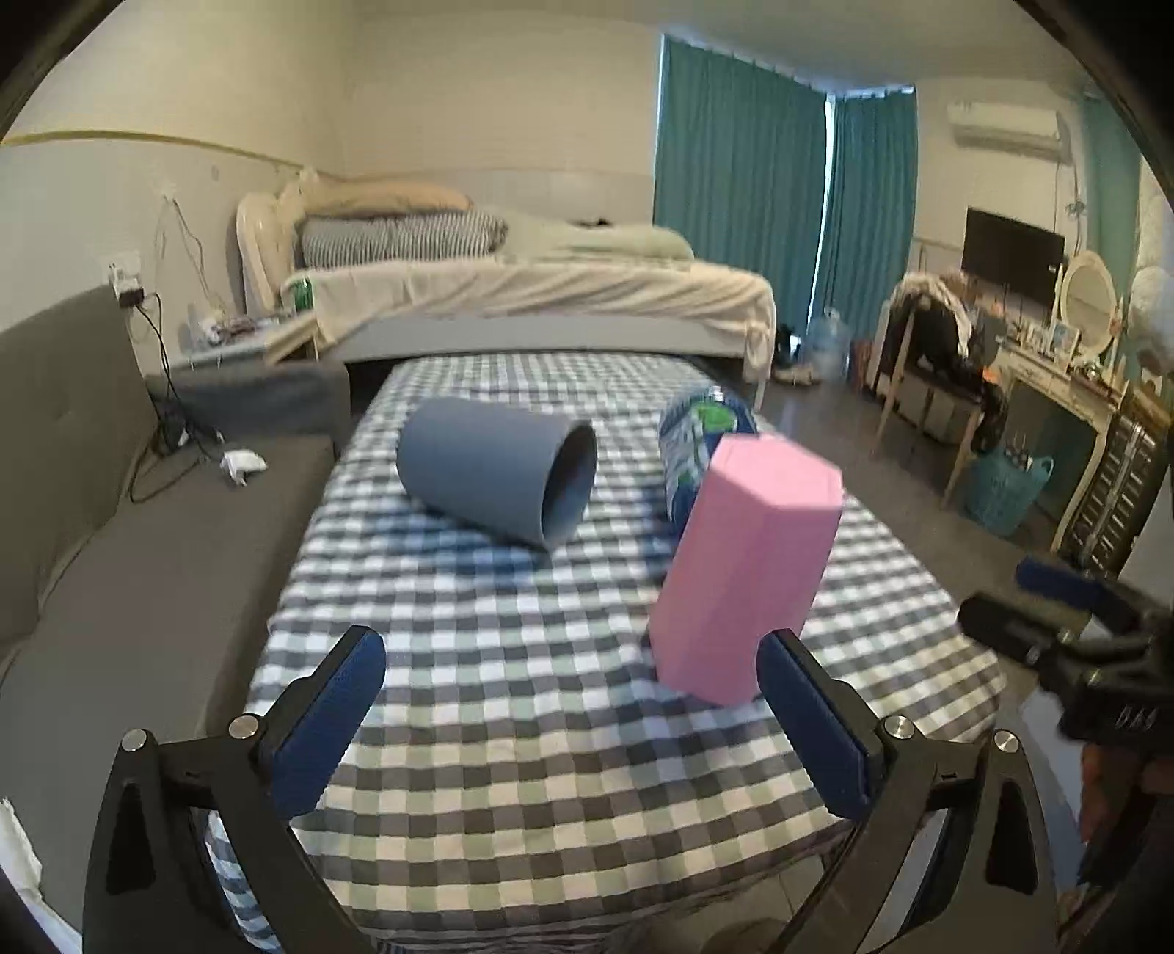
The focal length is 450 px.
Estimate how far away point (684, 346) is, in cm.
167.0
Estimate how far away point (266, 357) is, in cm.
94.3
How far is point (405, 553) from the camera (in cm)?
23.8
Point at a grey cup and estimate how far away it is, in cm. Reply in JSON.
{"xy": [499, 478], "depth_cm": 21.9}
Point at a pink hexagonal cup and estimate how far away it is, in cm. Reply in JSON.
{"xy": [745, 569], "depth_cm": 13.8}
